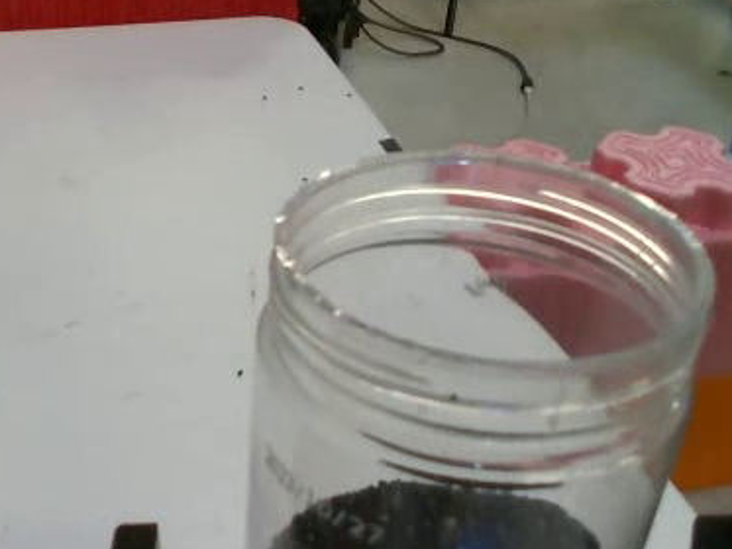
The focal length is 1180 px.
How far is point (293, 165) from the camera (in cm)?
58.8
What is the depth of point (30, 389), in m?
0.44
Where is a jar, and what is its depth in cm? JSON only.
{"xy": [483, 322], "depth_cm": 19.9}
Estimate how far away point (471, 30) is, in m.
2.24
